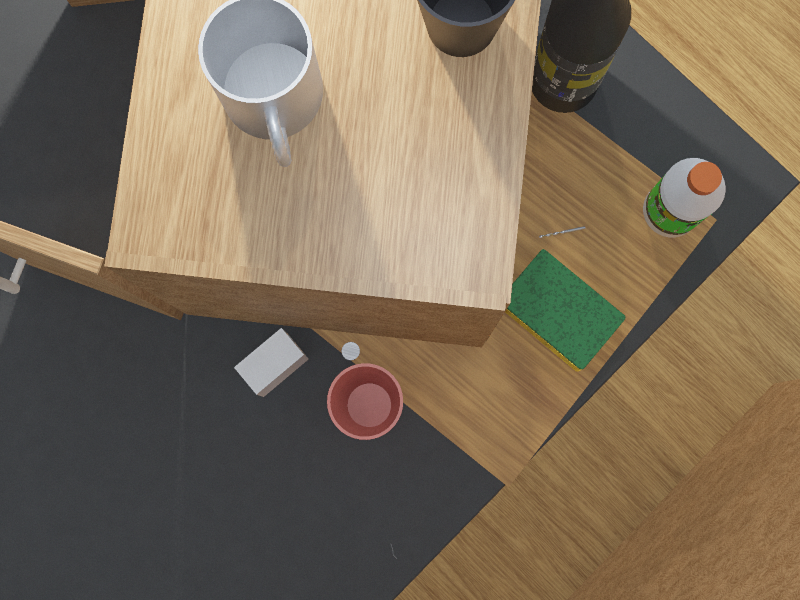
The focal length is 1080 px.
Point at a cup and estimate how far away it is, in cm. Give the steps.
Pixel: (365, 401)
Edge pixels: (338, 428), (391, 375)
Span in the image = sqrt((391 - 338)^2 + (428 - 375)^2) = 75 px
Real span ≈ 7.4 cm
Depth = focal length * real span / span in the image = 1080 * 7.4 / 75 = 106.6 cm
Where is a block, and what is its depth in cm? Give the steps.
Pixel: (271, 363)
Edge pixels: (247, 383), (295, 343)
Span in the image = sqrt((295 - 247)^2 + (383 - 343)^2) = 62 px
Real span ≈ 6.4 cm
Depth = focal length * real span / span in the image = 1080 * 6.4 / 62 = 111.5 cm
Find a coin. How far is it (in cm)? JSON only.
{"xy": [350, 351], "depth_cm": 115.5}
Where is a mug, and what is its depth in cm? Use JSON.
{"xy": [262, 67], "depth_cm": 87.6}
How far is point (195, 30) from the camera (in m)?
0.885
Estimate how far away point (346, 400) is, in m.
1.137
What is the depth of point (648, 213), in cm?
115.1
